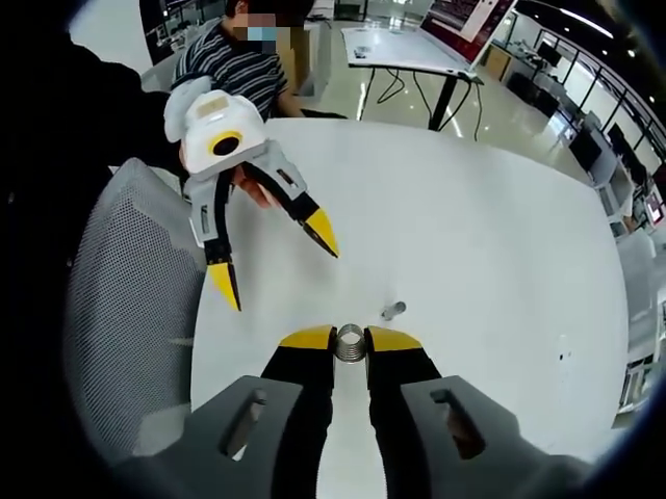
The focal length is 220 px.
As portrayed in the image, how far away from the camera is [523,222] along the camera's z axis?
0.322 m

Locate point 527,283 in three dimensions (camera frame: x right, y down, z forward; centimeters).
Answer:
(31.6, 7.4, 27.1)

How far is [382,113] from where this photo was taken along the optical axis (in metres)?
1.572

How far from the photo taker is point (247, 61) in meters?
0.444

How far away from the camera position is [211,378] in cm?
19.2

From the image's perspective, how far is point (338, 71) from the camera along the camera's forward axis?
201.8 cm

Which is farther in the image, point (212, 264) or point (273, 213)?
point (273, 213)

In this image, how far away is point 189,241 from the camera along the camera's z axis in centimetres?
25.3

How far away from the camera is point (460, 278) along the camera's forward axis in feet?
0.896

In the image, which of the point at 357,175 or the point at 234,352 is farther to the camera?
the point at 357,175

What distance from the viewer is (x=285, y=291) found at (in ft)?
0.837

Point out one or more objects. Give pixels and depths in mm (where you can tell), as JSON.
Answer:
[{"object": "person", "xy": [251, 62], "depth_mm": 462}, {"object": "mesh chair", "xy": [136, 313]}, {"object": "spring", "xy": [351, 341]}, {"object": "pin", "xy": [394, 310], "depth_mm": 195}]

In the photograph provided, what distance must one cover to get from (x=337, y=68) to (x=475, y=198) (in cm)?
263.3

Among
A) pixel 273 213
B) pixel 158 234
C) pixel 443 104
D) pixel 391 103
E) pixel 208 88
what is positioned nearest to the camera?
pixel 208 88

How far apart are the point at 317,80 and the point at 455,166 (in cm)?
200.7

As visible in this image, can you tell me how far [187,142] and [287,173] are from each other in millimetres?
101

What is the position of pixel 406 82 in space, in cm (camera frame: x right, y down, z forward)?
(71.1, -171.9, 188.9)

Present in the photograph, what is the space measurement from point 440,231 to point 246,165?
0.271 meters
